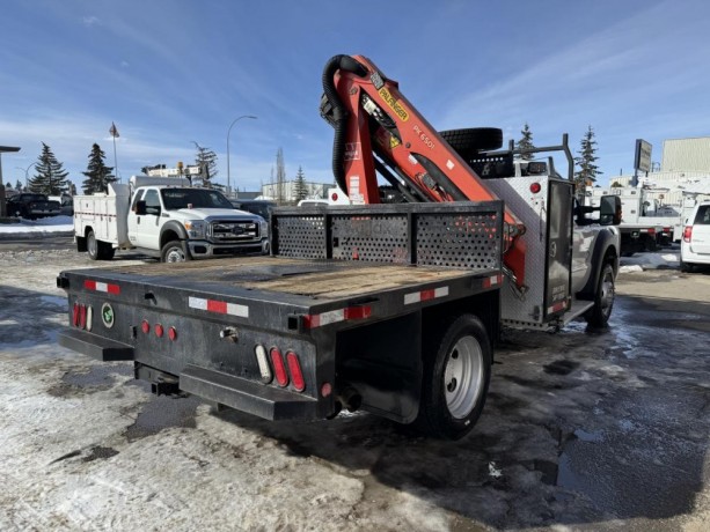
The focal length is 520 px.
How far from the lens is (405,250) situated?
4.37 meters

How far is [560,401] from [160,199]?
1040 centimetres

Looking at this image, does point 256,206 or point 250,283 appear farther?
point 256,206

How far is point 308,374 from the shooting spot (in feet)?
8.22

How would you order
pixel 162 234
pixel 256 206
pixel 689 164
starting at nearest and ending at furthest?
pixel 162 234 < pixel 256 206 < pixel 689 164

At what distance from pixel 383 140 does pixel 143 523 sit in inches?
165

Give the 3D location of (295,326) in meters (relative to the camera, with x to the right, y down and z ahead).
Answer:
(-0.27, 0.27, 2.32)

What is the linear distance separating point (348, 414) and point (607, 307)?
4.89m

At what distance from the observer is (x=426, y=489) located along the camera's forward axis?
118 inches

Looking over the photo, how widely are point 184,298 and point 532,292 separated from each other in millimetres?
3224

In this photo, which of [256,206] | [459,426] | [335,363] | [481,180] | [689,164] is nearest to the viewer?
[335,363]

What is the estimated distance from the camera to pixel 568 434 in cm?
376

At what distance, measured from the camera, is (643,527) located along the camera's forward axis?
8.70ft

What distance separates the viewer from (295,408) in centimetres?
249

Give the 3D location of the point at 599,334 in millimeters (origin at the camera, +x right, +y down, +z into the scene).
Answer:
(3261, 920, 6883)

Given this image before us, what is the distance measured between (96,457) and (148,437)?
37 centimetres

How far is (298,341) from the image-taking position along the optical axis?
8.27 ft

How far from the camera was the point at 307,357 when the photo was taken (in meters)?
2.49

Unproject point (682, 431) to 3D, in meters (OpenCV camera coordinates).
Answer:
(2.44, 1.24, 3.84)

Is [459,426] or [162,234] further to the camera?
[162,234]

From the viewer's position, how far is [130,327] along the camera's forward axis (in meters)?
3.49

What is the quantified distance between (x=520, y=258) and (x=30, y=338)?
19.0 ft

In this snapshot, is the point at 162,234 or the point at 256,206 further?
the point at 256,206
